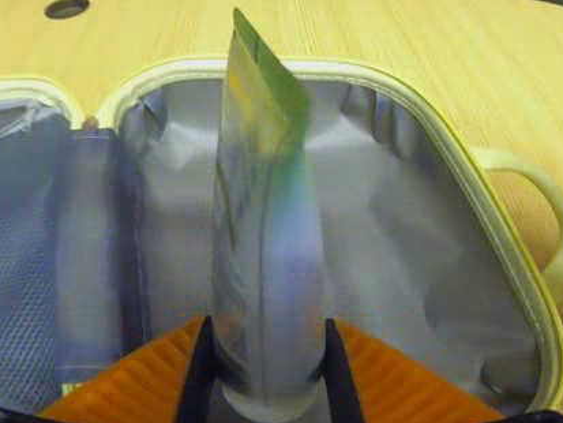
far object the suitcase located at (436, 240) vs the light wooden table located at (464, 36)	the light wooden table
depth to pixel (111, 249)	188 millimeters
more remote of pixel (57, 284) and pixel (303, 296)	pixel (57, 284)
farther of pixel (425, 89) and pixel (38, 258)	pixel (425, 89)
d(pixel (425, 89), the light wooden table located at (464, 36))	152 millimeters
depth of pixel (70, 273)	183 millimeters
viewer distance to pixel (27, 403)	161 millimeters
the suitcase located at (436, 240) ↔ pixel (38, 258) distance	217 millimeters
